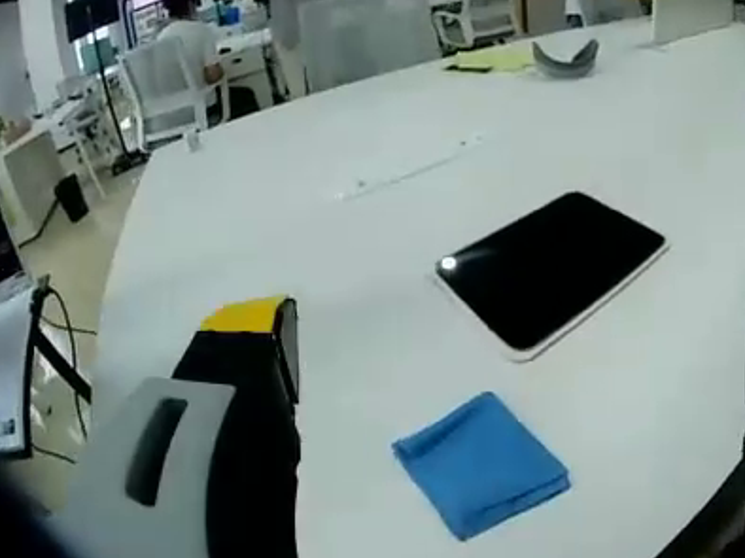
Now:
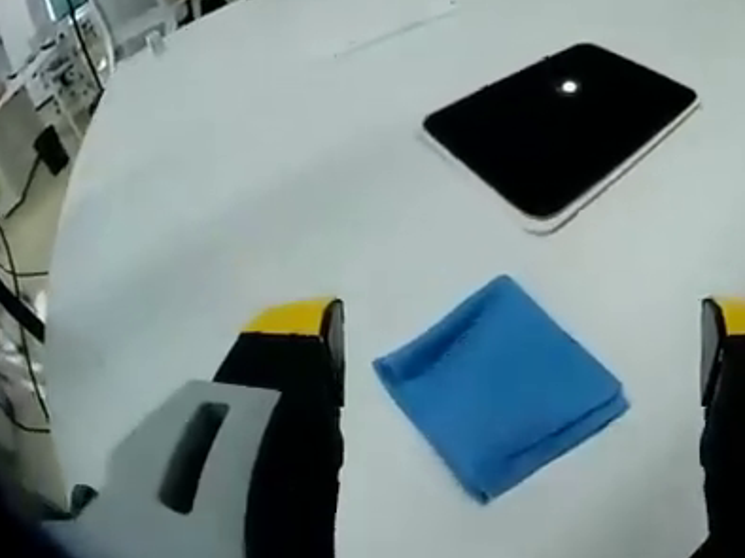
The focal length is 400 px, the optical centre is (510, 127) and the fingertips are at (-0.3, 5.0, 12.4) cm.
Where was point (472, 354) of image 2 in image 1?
[462, 442]
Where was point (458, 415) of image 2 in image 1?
[450, 482]
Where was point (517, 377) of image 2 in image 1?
[492, 460]
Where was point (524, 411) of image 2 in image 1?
[495, 482]
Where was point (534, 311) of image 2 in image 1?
[508, 417]
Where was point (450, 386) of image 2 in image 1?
[446, 462]
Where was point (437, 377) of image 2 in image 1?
[436, 456]
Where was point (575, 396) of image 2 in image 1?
[532, 474]
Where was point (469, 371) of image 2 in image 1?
[460, 454]
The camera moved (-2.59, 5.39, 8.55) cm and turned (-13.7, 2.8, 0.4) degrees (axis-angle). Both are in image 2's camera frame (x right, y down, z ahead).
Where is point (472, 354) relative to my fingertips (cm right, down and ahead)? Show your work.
In image 1: (462, 442)
Lens distortion: too large to triangulate
Depth ≈ 18.5 cm
Right of the camera ≈ -2.0 cm
Down from the camera ≈ 11.9 cm
Offset = (right, down, depth) - fingertips = (-2.0, 11.9, 18.5) - (-0.3, 5.0, 12.4) = (-1.7, 6.9, 6.1) cm
Is that point where the fingertips would close? no
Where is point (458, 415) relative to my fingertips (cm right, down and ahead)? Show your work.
In image 1: (450, 482)
Lens distortion: too large to triangulate
Depth ≈ 15.8 cm
Right of the camera ≈ -2.6 cm
Down from the camera ≈ 14.1 cm
Offset = (right, down, depth) - fingertips = (-2.6, 14.1, 15.8) - (-0.3, 5.0, 12.4) = (-2.3, 9.1, 3.4) cm
Is that point where the fingertips would close? no
